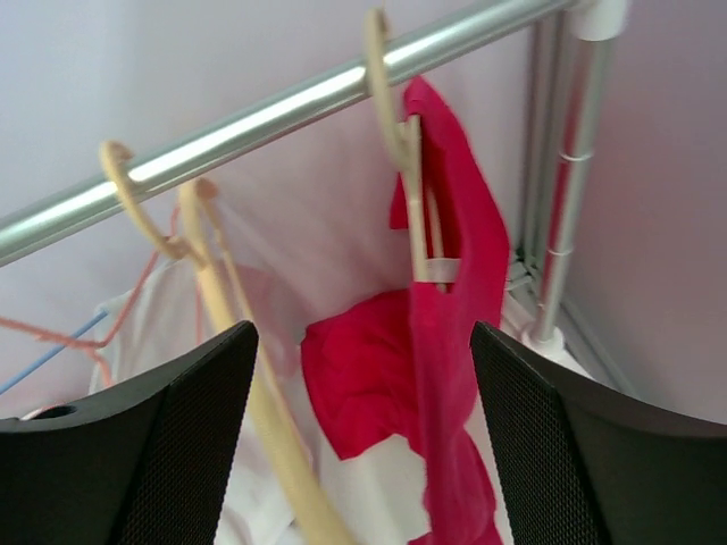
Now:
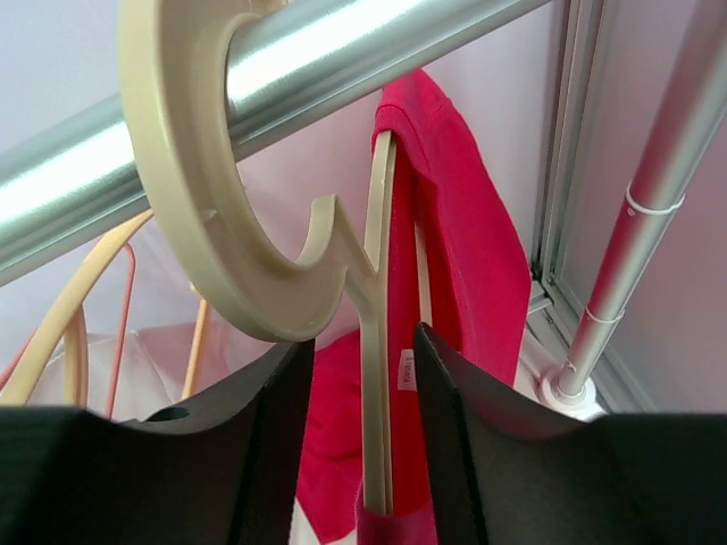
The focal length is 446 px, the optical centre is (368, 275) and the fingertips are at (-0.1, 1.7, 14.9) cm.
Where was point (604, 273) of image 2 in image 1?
[556, 215]
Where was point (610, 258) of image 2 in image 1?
[558, 201]
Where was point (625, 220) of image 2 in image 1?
[562, 170]
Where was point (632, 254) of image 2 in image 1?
[569, 194]
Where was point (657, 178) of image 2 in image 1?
[576, 133]
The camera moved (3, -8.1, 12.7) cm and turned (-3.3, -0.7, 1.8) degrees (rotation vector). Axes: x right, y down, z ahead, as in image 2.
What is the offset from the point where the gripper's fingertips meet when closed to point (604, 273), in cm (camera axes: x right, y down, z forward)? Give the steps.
In image 1: (556, 215)
Lens distortion: small
Without the rotation = (556, 215) rotated by (3.3, 0.7, -1.8) degrees = (562, 182)
Disparity in y = 182 - 273 = -91 px
Pixels from centre = 182 - 275 = -93 px
Depth = (focal length * move down - pixels from centre * move ahead) / disparity = (446 * (-8.1) - (-93) * 12.7) / (-91) = (-3612.6 - (-1181.1)) / (-91) = -2431.5 / (-91) = 26.7 cm
Right of the camera ≈ 14.3 cm
Down from the camera ≈ -0.2 cm
From the fingertips = (right, down, depth) - fingertips = (14.3, -0.2, 26.7) - (-0.1, 1.7, 14.9) = (14.4, -1.9, 11.8) cm
Between the fingers? no
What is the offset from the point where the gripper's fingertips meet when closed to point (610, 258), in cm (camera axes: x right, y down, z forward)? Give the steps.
In image 1: (558, 201)
Lens distortion: small
Without the rotation = (558, 201) rotated by (3.3, 0.7, -1.8) degrees = (564, 168)
Disparity in y = 168 - 258 = -90 px
Pixels from centre = 168 - 275 = -107 px
Depth = (focal length * move down - pixels from centre * move ahead) / disparity = (446 * (-8.1) - (-107) * 12.7) / (-90) = (-3612.6 - (-1358.9)) / (-90) = -2253.7 / (-90) = 25.0 cm
Right of the camera = (x - centre x) * depth / focal length = (610 - 368) * 25.0 / 446 = 13.6 cm
Down from the camera = (y - centre y) * depth / focal length = (258 - 275) * 25.0 / 446 = -1.0 cm
From the fingertips = (right, down, depth) - fingertips = (13.6, -1.0, 25.0) - (-0.1, 1.7, 14.9) = (13.7, -2.7, 10.1) cm
Between the fingers? no
